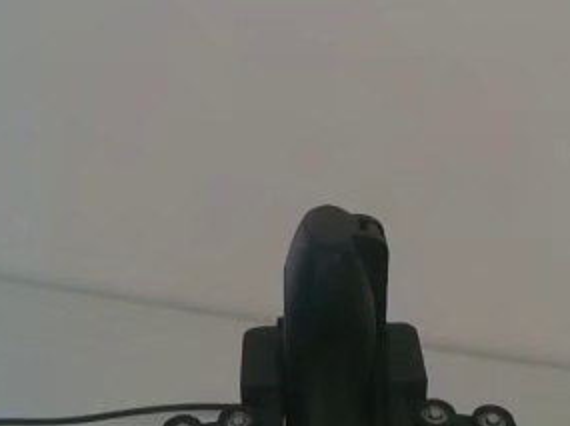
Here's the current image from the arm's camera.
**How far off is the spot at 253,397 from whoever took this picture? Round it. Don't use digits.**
Sixteen centimetres

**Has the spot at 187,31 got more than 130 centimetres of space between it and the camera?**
No

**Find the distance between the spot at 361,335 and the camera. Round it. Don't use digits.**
Sixteen centimetres

